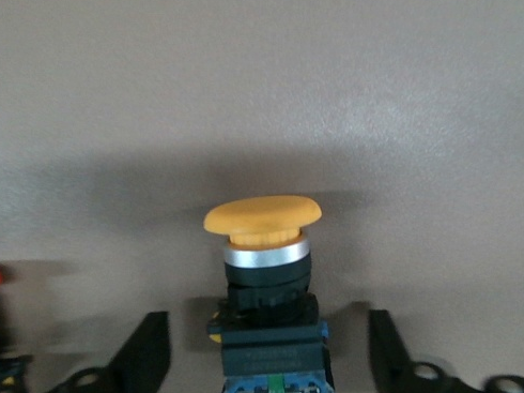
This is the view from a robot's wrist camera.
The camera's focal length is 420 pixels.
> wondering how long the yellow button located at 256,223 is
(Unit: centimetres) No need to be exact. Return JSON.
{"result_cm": 4}
